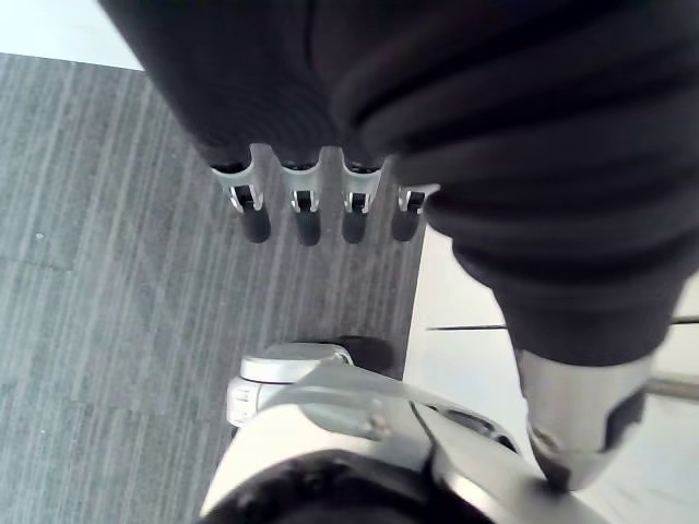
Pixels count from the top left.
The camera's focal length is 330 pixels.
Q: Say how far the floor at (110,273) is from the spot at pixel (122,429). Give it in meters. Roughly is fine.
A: About 0.26 meters
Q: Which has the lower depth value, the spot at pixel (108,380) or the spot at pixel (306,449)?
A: The spot at pixel (306,449)
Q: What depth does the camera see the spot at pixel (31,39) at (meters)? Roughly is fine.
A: About 0.57 meters
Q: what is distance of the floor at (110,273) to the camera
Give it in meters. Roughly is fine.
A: About 0.57 meters
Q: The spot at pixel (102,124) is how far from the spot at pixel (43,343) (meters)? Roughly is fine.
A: About 0.39 meters
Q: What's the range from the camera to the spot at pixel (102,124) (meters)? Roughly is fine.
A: About 0.59 meters
